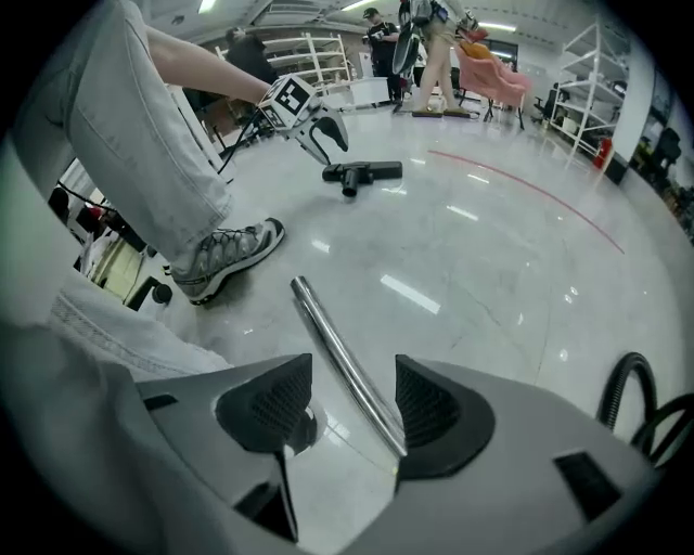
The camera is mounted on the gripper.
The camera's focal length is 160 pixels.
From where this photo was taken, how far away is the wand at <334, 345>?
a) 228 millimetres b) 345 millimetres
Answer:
a)
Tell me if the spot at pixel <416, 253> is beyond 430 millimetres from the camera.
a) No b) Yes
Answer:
a)
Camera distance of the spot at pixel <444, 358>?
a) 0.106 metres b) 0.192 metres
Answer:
b)
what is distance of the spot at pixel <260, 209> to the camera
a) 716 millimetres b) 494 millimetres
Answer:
b)
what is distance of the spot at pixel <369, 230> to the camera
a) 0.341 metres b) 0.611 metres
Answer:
a)
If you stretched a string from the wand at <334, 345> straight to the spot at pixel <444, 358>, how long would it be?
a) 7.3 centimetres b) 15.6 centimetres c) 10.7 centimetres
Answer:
b)
